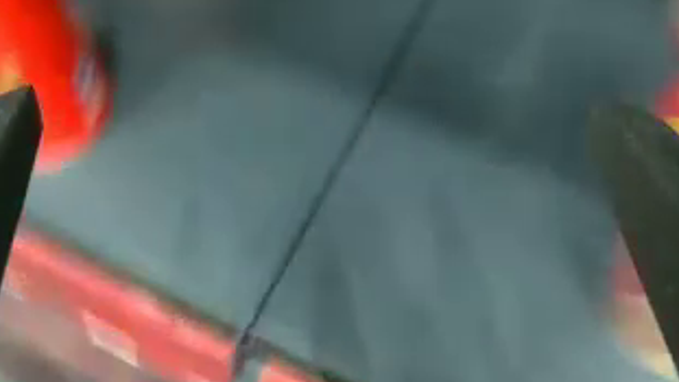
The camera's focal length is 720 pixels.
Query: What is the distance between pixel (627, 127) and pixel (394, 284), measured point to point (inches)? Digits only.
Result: 8.2
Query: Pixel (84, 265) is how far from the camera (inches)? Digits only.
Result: 12.6
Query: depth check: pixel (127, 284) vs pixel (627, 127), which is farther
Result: pixel (127, 284)
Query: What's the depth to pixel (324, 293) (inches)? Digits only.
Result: 12.3
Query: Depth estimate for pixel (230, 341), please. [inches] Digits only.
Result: 12.0
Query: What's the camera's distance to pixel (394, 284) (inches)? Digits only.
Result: 12.4
